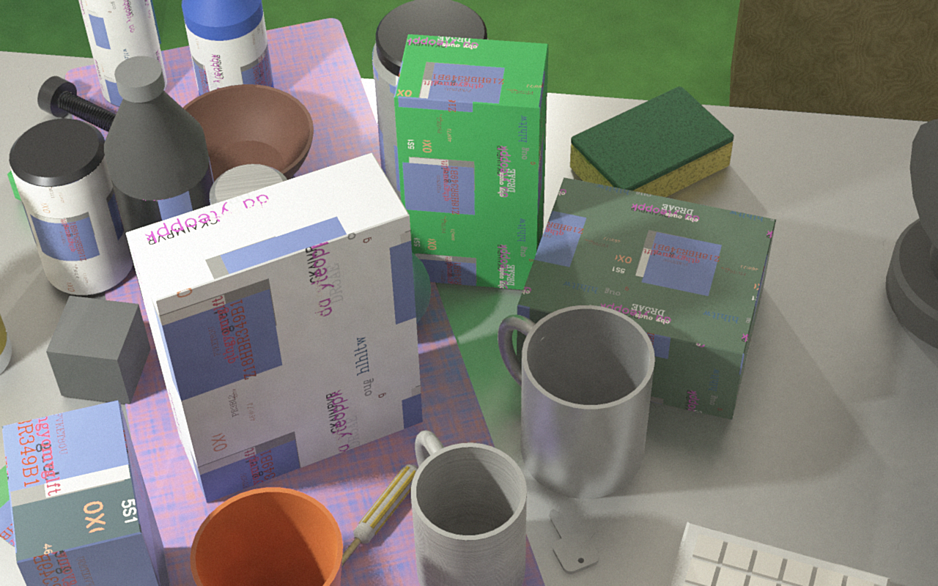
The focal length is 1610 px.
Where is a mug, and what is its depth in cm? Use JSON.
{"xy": [583, 374], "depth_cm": 109.0}
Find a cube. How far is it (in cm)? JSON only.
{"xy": [99, 349], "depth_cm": 108.2}
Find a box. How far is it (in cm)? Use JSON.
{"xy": [284, 323], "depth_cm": 96.4}
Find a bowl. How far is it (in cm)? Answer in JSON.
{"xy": [253, 128], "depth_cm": 127.6}
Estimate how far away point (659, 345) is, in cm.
106.2
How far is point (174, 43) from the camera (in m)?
2.766
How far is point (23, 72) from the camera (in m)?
1.343
